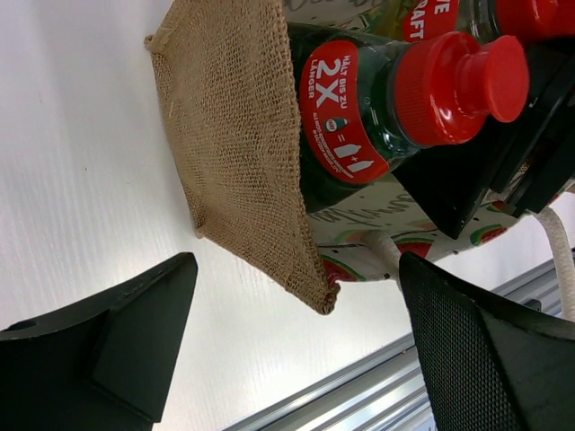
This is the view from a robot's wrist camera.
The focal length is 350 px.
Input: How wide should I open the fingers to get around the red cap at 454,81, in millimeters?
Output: Around 33 mm across.
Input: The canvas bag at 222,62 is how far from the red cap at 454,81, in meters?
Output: The distance is about 0.095 m.
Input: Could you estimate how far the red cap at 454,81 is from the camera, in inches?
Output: Close to 3.5 in.
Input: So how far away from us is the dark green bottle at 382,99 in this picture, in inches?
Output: About 4.0 in.
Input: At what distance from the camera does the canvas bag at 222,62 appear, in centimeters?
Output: Depth: 14.5 cm.
